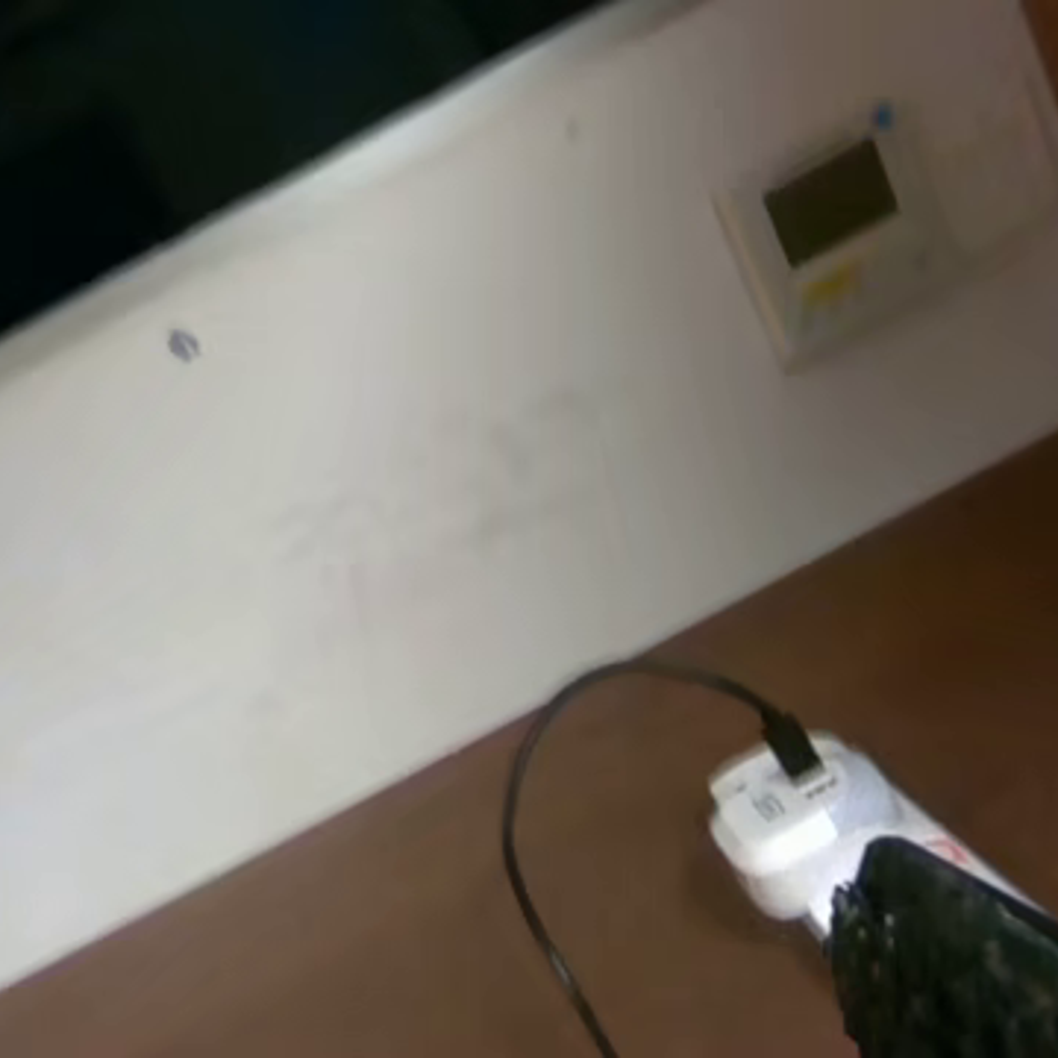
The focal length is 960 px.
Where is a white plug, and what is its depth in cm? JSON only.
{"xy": [797, 827], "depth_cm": 37.4}
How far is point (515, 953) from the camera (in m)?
0.468
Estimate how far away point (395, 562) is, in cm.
63.8
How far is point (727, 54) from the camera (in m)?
0.588
